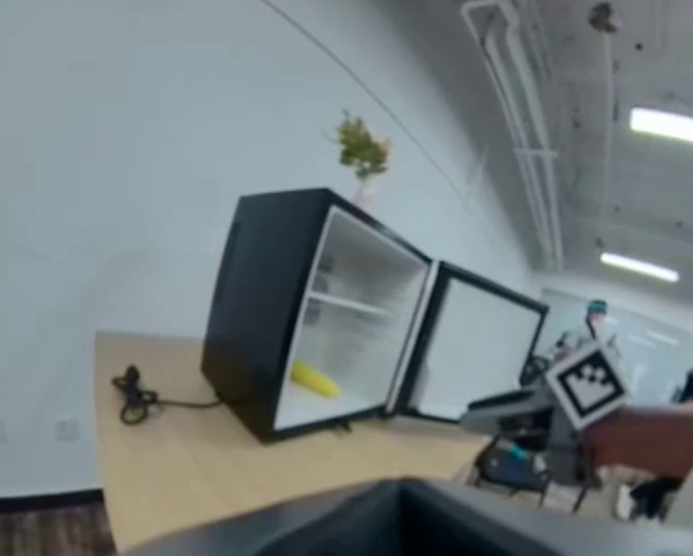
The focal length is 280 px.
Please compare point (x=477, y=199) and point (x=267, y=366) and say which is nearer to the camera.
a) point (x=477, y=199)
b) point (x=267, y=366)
b) point (x=267, y=366)
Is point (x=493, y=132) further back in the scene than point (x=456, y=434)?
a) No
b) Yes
b) Yes
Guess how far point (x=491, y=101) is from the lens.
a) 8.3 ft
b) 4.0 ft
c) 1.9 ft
a) 8.3 ft
